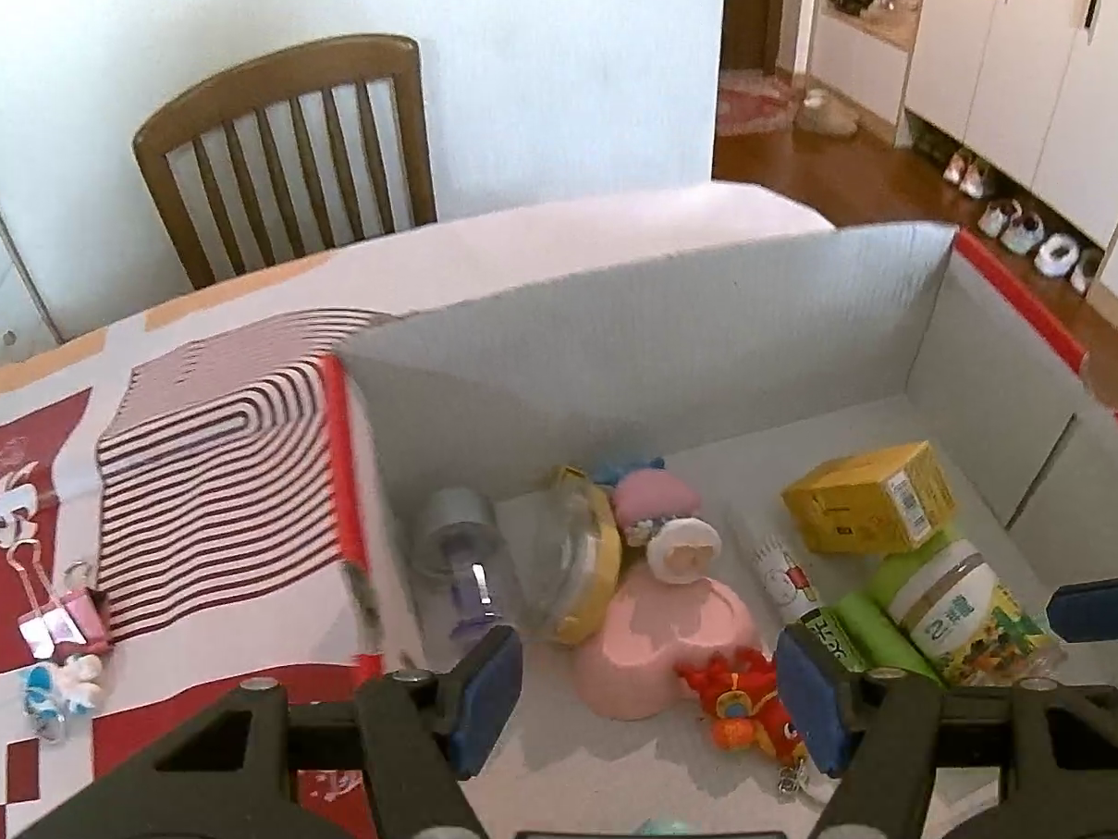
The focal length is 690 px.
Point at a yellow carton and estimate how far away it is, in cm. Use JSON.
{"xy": [886, 499], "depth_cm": 23.8}
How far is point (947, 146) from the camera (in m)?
2.109
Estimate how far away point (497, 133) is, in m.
1.038
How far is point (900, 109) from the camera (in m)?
2.178
